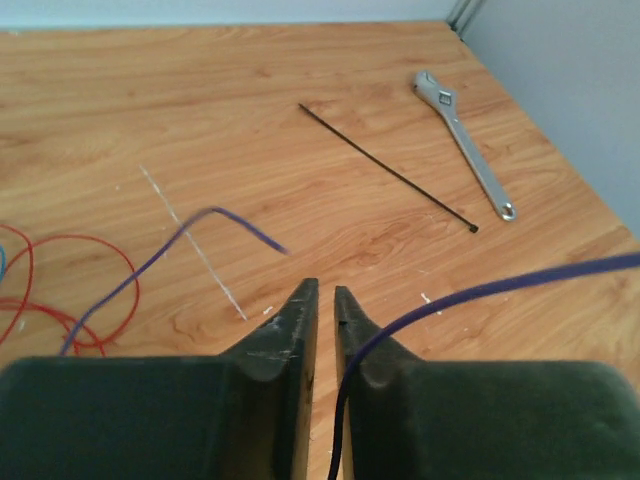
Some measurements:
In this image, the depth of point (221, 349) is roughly 28.9 cm.
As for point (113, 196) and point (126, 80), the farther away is point (126, 80).
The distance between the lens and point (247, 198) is 36.3 cm.
